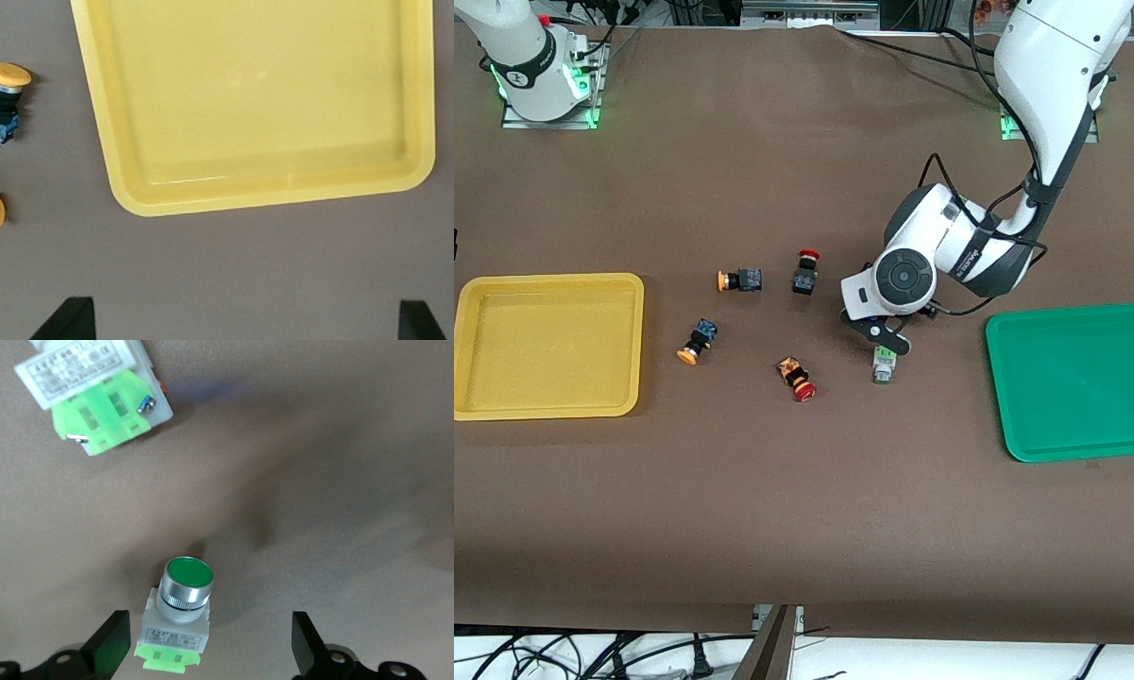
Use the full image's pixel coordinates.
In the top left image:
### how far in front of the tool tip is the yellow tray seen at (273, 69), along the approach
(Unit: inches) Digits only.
14.6

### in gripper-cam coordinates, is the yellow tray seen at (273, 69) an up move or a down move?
up

